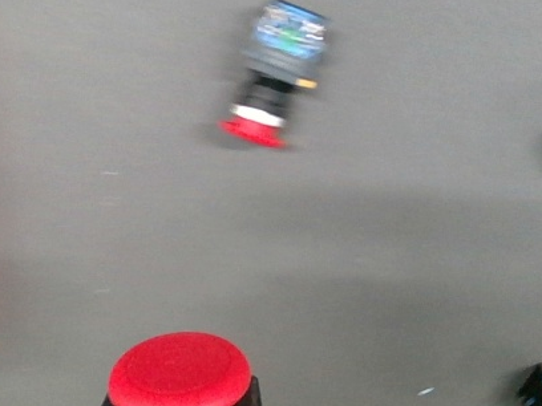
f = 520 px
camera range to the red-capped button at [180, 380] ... 12.7 cm
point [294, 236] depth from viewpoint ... 35.1 cm
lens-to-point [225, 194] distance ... 34.0 cm
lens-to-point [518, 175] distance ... 34.9 cm
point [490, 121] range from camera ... 33.8 cm
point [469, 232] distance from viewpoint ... 35.8 cm
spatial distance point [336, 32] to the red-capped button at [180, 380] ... 24.7 cm
